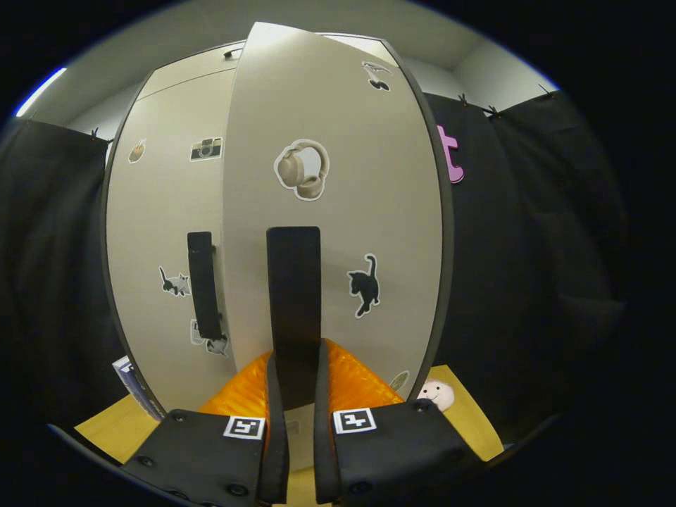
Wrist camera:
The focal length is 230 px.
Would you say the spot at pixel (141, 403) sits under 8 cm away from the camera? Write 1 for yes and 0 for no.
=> 0
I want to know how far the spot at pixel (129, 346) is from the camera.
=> 14.0 cm
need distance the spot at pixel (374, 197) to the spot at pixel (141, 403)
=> 43.1 cm
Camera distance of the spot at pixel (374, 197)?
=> 14.8 cm
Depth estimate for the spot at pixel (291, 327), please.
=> 10.8 cm
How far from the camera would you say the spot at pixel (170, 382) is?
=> 15.5 cm
